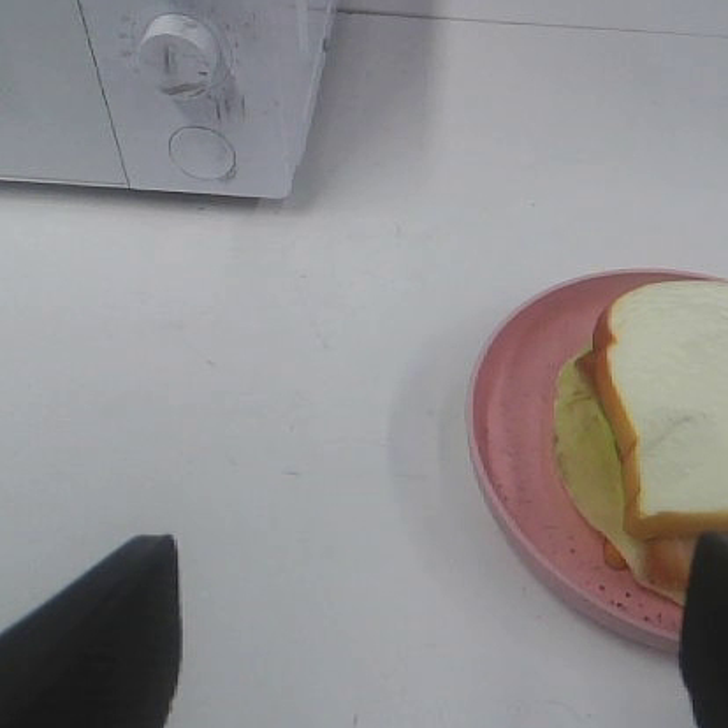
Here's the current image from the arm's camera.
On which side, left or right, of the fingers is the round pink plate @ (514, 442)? right
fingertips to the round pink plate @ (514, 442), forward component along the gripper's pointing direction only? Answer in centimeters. 28.3 centimeters
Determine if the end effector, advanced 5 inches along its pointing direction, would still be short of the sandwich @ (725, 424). yes
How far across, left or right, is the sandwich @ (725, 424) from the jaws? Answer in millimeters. right by 131 millimeters
